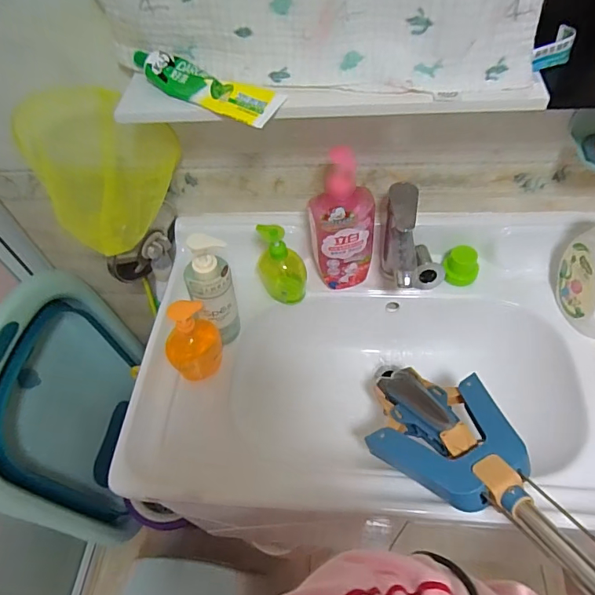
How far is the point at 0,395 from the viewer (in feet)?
2.724

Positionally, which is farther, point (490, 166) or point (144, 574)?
point (144, 574)

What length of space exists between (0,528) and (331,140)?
3.300 ft

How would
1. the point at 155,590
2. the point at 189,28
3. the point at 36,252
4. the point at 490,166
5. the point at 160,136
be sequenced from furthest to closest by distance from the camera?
the point at 155,590, the point at 36,252, the point at 490,166, the point at 160,136, the point at 189,28

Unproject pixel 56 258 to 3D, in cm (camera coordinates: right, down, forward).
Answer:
(-54.4, -8.8, 102.1)

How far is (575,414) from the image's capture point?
2.216 ft

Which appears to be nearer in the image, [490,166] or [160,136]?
[160,136]

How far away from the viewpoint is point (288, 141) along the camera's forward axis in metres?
0.702

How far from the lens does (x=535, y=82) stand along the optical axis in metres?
0.494

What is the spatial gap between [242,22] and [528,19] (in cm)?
31.1

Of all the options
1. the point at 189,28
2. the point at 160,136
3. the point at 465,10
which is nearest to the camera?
the point at 465,10

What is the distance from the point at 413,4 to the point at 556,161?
1.168 ft

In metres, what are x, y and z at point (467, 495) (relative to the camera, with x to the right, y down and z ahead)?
(0.196, 0.228, 0.520)

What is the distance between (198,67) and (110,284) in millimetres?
722

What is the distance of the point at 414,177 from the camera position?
0.737m

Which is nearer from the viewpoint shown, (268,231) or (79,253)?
(268,231)

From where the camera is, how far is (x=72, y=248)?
1.031 m

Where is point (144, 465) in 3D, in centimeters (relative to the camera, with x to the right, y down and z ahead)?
(-21.7, 23.8, 63.8)

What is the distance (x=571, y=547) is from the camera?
1.451 ft

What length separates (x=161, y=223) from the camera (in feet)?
2.641

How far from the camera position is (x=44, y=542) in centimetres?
107.0

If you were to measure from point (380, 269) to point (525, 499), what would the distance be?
0.431 m

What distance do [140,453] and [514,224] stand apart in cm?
70.4
